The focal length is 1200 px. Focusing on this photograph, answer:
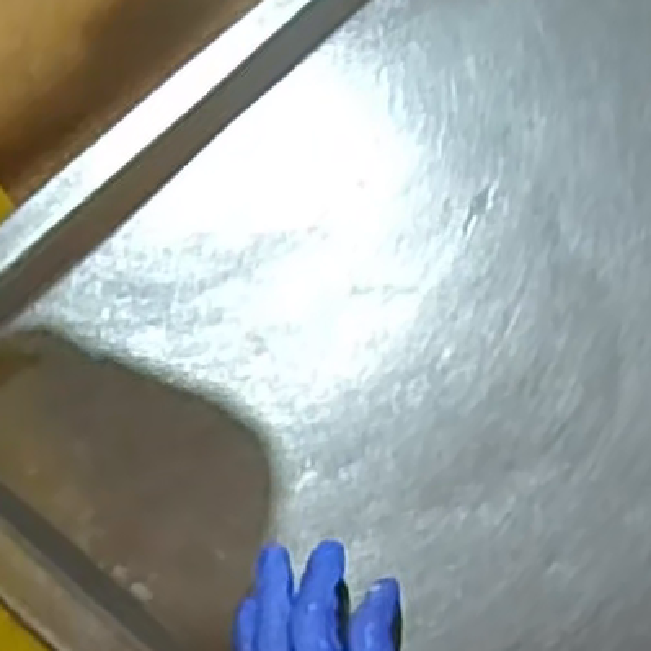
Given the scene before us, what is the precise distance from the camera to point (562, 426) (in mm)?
624

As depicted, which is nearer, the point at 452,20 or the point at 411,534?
the point at 411,534

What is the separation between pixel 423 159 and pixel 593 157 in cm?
10.0

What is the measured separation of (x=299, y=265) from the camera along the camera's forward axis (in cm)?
67.0

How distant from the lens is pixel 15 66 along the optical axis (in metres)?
1.671

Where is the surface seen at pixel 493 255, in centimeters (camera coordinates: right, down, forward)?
(9.5, -4.0, 67.1)

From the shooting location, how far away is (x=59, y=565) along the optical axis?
1.915ft

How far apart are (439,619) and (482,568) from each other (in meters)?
0.033

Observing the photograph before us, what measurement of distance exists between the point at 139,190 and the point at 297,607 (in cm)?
25.9

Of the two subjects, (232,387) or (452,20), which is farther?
(452,20)

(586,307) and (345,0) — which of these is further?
(345,0)

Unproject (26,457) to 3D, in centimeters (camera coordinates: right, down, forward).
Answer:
(-14.8, 6.6, 62.0)

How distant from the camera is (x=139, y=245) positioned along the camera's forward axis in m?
0.671

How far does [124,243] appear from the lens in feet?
2.201

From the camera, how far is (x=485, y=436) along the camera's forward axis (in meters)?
0.622

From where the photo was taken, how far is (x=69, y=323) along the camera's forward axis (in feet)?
2.143

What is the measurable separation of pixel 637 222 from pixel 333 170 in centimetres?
17.7

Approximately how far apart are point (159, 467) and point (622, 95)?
13.73 inches

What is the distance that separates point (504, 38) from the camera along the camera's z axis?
2.402 feet

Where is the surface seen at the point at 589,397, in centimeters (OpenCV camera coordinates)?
(14.1, 3.8, 63.0)

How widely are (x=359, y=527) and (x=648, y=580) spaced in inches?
5.80
